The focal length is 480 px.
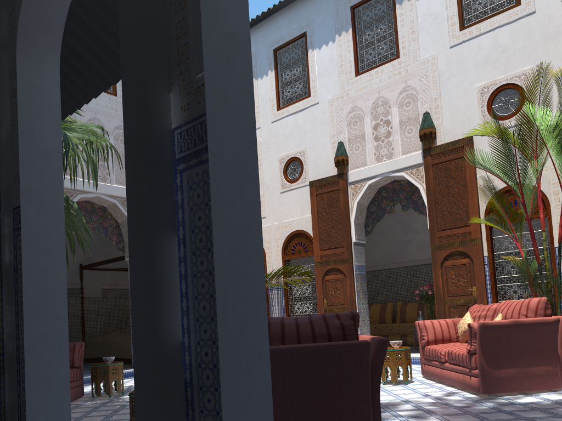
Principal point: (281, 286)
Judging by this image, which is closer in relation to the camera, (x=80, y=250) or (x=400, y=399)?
(x=400, y=399)

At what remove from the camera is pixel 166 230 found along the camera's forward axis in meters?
1.27

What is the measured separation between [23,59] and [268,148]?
19.3 ft

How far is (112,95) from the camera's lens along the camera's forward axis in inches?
253

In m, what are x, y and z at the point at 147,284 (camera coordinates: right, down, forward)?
(-0.34, 0.00, 1.21)

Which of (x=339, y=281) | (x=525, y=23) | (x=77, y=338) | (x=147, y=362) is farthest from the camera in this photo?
(x=77, y=338)

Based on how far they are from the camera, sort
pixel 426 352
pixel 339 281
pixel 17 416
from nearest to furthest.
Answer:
pixel 17 416 < pixel 426 352 < pixel 339 281

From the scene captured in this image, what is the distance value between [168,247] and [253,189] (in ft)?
1.06

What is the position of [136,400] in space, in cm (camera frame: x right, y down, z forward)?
(-35, 28, 116)

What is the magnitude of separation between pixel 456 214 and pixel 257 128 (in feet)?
11.8

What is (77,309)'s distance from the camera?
8.64m

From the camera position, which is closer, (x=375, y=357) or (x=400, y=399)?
(x=375, y=357)

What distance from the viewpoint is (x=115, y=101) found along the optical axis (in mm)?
6453

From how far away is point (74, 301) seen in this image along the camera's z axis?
8.62 metres

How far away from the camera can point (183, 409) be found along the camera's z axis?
4.12 ft

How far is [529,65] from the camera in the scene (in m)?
4.97

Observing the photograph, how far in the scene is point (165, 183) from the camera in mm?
1280

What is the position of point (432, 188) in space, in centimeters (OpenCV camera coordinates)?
(176, -113, 557)

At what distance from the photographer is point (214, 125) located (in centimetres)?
100

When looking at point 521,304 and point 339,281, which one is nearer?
point 521,304

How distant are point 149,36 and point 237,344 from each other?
2.88 ft

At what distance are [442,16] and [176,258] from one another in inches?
224

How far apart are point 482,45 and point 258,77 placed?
347 cm
